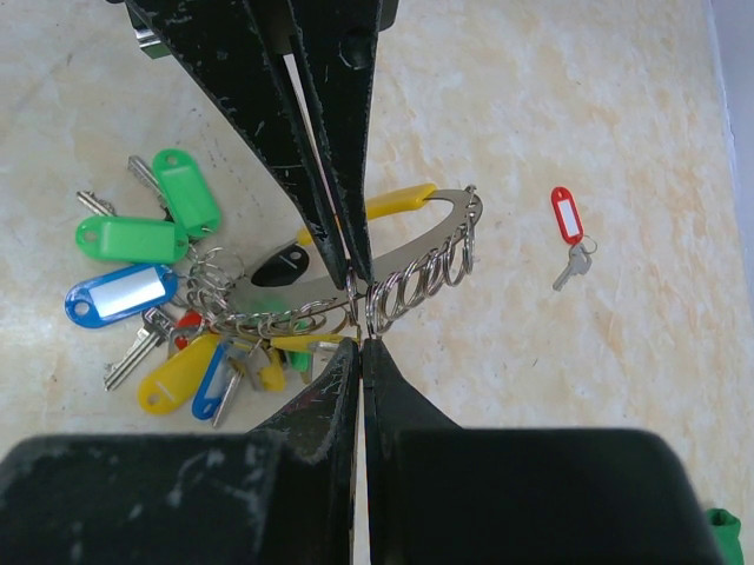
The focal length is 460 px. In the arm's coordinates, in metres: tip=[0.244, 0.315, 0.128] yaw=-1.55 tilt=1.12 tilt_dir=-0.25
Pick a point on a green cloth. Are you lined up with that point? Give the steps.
Green cloth: at (726, 526)
Spot straight below the gripper: (272, 355)
Error right in the picture ≈ 0.390 m
Error up in the picture ≈ -0.137 m
Picture right, in the arm's axes = (cos(yaw), sin(yaw)) = (cos(-1.55), sin(-1.55)) = (0.021, -1.000)
Picture up, in the arm's axes = (-sin(yaw), cos(yaw)) = (1.000, 0.021)
Move = error right * picture right + error up * picture up = 0.390 * (0.021, -1.000) + (-0.137) * (1.000, 0.021) = (-0.129, -0.393) m
Goal = tip + move = (0.244, 0.315) + (-0.129, -0.393) = (0.115, -0.078) m
Distance to move = sqrt((-0.129)^2 + (-0.393)^2) = 0.414 m
Lined up (within 0.02 m)? 0.414 >= 0.02, so no
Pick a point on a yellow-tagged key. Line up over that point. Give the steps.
Yellow-tagged key: at (171, 385)
Spot straight below the gripper: (272, 355)
Error right in the picture ≈ -0.044 m
Error up in the picture ≈ -0.015 m
Picture right, in the arm's axes = (cos(yaw), sin(yaw)) = (cos(-1.55), sin(-1.55)) = (0.021, -1.000)
Picture up, in the arm's axes = (-sin(yaw), cos(yaw)) = (1.000, 0.021)
Move = error right * picture right + error up * picture up = -0.044 * (0.021, -1.000) + (-0.015) * (1.000, 0.021) = (-0.016, 0.044) m
Goal = tip + move = (0.244, 0.315) + (-0.016, 0.044) = (0.228, 0.359) m
Distance to move = sqrt((-0.016)^2 + 0.044^2) = 0.047 m
Lined up to begin with (within 0.02 m)? 0.047 >= 0.02, so no
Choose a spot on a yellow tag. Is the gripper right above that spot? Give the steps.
Yellow tag: at (417, 200)
Spot straight below the gripper: (272, 355)
Error right in the picture ≈ 0.046 m
Error up in the picture ≈ 0.070 m
Picture right, in the arm's axes = (cos(yaw), sin(yaw)) = (cos(-1.55), sin(-1.55)) = (0.021, -1.000)
Picture up, in the arm's axes = (-sin(yaw), cos(yaw)) = (1.000, 0.021)
Move = error right * picture right + error up * picture up = 0.046 * (0.021, -1.000) + 0.070 * (1.000, 0.021) = (0.071, -0.045) m
Goal = tip + move = (0.244, 0.315) + (0.071, -0.045) = (0.315, 0.270) m
Distance to move = sqrt(0.071^2 + (-0.045)^2) = 0.084 m
Lined up (within 0.02 m)? 0.084 >= 0.02, so no
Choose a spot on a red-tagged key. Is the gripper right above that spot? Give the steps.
Red-tagged key: at (563, 203)
Spot straight below the gripper: (272, 355)
Error right in the picture ≈ 0.240 m
Error up in the picture ≈ 0.127 m
Picture right, in the arm's axes = (cos(yaw), sin(yaw)) = (cos(-1.55), sin(-1.55)) = (0.021, -1.000)
Picture up, in the arm's axes = (-sin(yaw), cos(yaw)) = (1.000, 0.021)
Move = error right * picture right + error up * picture up = 0.240 * (0.021, -1.000) + 0.127 * (1.000, 0.021) = (0.132, -0.237) m
Goal = tip + move = (0.244, 0.315) + (0.132, -0.237) = (0.376, 0.078) m
Distance to move = sqrt(0.132^2 + (-0.237)^2) = 0.271 m
Lined up (within 0.02 m)? 0.271 >= 0.02, so no
